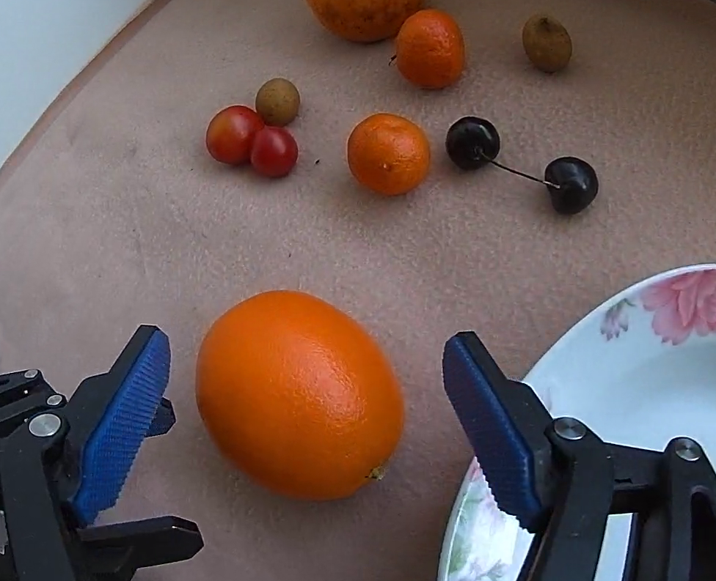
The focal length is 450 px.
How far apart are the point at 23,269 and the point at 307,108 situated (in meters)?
0.229

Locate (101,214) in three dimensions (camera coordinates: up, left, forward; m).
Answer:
(0.044, 0.162, 0.251)

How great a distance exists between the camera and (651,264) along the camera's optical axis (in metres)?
0.161

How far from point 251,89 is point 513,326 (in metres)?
0.204

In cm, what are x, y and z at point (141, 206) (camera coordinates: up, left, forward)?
(4.7, 12.8, 24.3)

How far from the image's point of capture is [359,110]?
0.744 ft

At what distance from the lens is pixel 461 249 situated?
7.36 inches

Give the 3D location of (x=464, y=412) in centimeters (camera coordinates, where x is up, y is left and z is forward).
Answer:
(-3.0, -2.6, 10.6)

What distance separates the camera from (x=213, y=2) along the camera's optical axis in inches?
11.97

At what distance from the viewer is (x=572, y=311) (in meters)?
0.166

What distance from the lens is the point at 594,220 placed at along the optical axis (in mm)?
174

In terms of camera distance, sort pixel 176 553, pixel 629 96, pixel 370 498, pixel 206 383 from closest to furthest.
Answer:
pixel 176 553 < pixel 206 383 < pixel 370 498 < pixel 629 96

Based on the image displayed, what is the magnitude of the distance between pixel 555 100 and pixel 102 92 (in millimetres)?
335

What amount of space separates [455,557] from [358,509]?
0.159ft

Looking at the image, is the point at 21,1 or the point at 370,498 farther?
the point at 21,1

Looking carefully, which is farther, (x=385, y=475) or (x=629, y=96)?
(x=629, y=96)

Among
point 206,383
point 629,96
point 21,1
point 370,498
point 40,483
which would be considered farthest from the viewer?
point 21,1

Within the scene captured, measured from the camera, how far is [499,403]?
8.9 centimetres

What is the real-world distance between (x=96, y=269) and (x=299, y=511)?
0.587 feet

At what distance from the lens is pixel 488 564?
0.400 ft

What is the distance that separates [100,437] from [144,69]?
0.326 meters

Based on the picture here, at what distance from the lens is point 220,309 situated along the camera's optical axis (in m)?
0.206

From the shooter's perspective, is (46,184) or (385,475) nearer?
(385,475)
